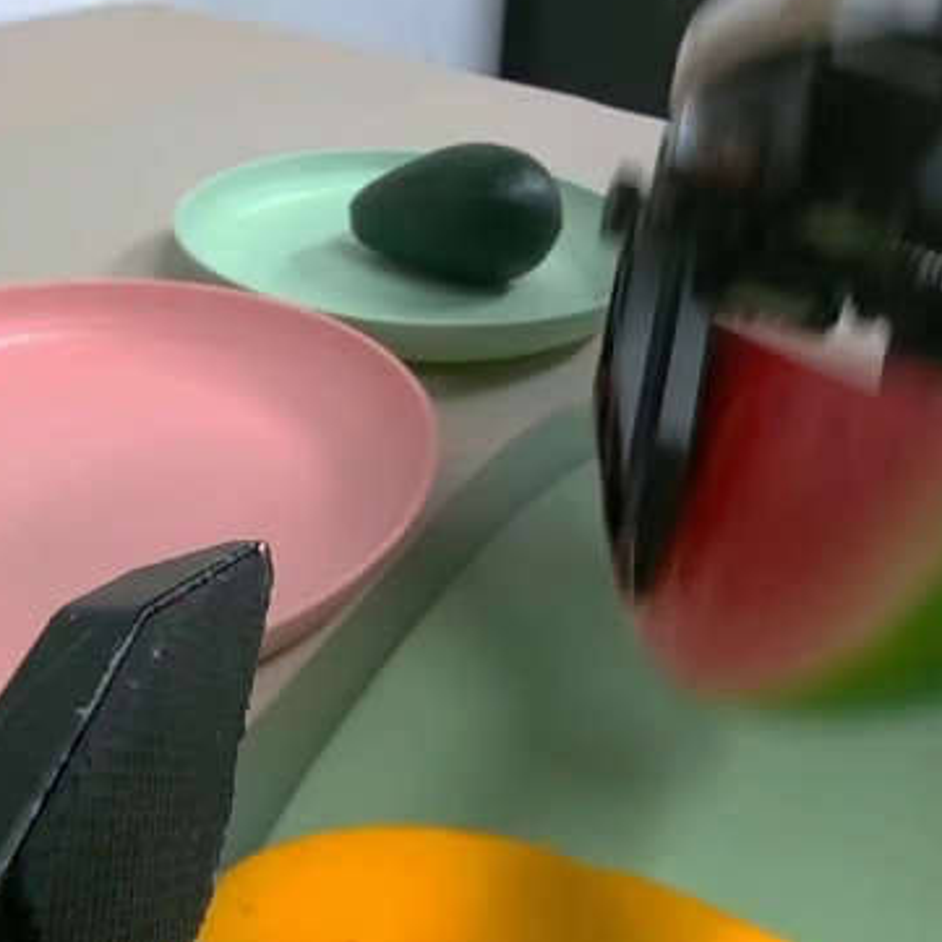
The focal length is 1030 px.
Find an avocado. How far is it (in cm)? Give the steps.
Pixel: (468, 217)
Endpoints: (350, 216), (562, 216)
Size in pixels = 562 - 350 = 212 px
True size ≈ 8.8 cm
Depth = focal length × true size / size in pixels = 1030 × 8.8 / 212 = 42.8 cm
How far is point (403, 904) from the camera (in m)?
0.152
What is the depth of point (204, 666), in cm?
8.4
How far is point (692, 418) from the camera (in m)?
0.178
